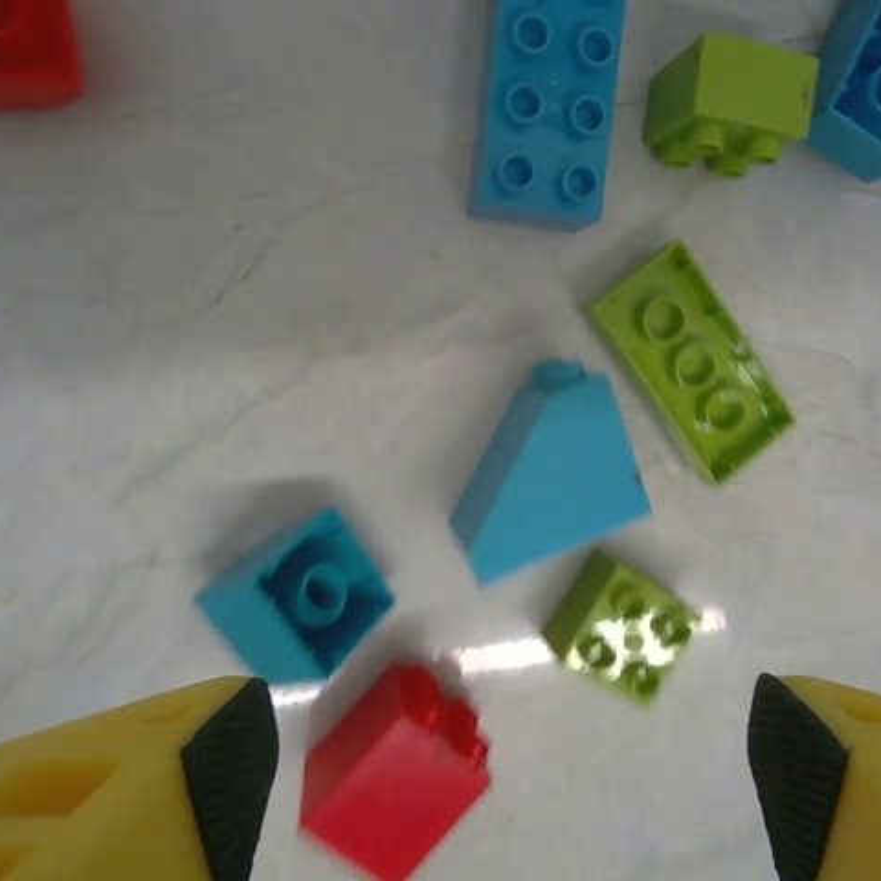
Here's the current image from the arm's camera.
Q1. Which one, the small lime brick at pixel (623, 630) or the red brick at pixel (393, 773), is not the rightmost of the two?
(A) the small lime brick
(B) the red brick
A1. B

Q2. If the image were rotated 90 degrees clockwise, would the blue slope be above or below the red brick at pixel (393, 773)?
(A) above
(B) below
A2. B

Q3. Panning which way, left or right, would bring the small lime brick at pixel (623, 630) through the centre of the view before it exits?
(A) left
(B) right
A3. B

